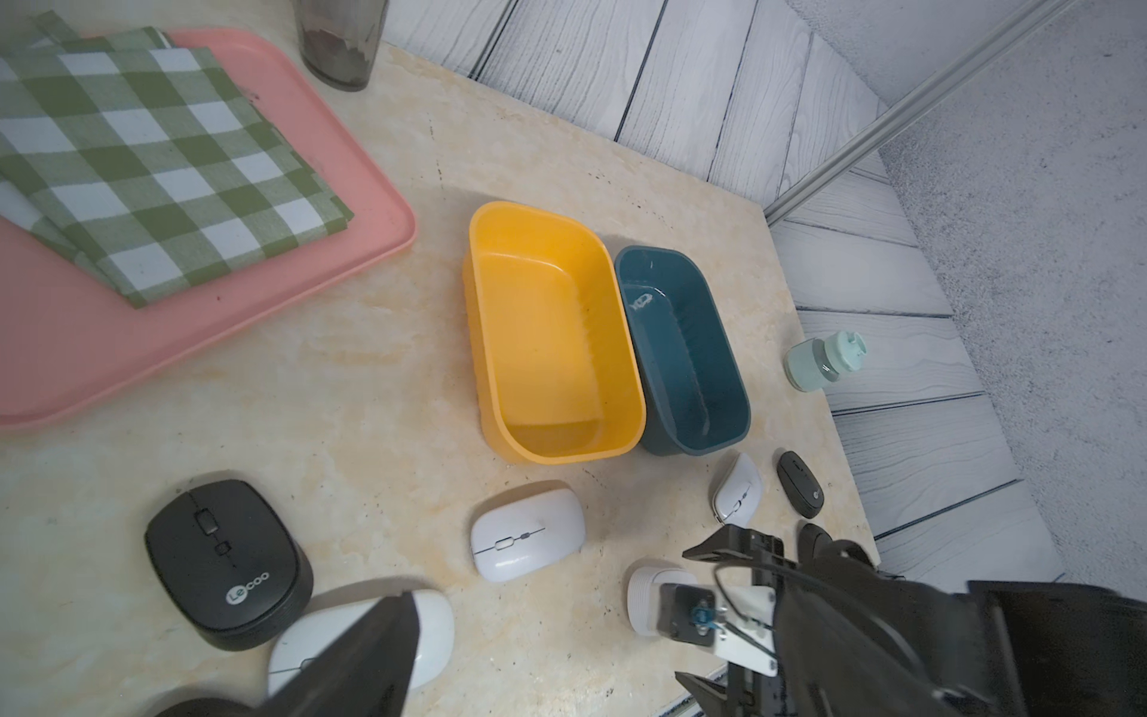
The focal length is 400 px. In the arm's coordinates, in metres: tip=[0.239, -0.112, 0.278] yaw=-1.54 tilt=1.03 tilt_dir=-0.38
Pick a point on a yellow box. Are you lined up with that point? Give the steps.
Yellow box: at (555, 364)
Where the gripper would land if lowered vertically: (388, 586)
Gap right in the picture ≈ 0.129 m
Gap up in the picture ≈ 0.199 m
Picture right, in the arm's axes = (cos(yaw), sin(yaw)) = (cos(-1.54), sin(-1.54)) = (0.031, -1.000)
Picture up, in the arm's axes = (-sin(yaw), cos(yaw)) = (1.000, 0.031)
Move = gap right * picture right + gap up * picture up = 0.129 * (0.031, -1.000) + 0.199 * (1.000, 0.031) = (0.203, -0.123) m
Goal = tip + move = (0.239, -0.112) + (0.203, -0.123) = (0.442, -0.235) m
Distance to move = sqrt(0.203^2 + (-0.123)^2) = 0.237 m
Lined up (within 0.02 m)? 0.237 >= 0.02, so no
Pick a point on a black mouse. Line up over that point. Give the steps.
Black mouse: at (229, 561)
Where the gripper would land if lowered vertically: (388, 586)
Gap right in the picture ≈ -0.094 m
Gap up in the picture ≈ 0.015 m
Picture right, in the arm's axes = (cos(yaw), sin(yaw)) = (cos(-1.54), sin(-1.54)) = (0.031, -1.000)
Picture up, in the arm's axes = (-sin(yaw), cos(yaw)) = (1.000, 0.031)
Move = gap right * picture right + gap up * picture up = -0.094 * (0.031, -1.000) + 0.015 * (1.000, 0.031) = (0.012, 0.094) m
Goal = tip + move = (0.239, -0.112) + (0.012, 0.094) = (0.251, -0.018) m
Distance to move = sqrt(0.012^2 + 0.094^2) = 0.095 m
Already lined up (within 0.02 m)? 0.095 >= 0.02, so no
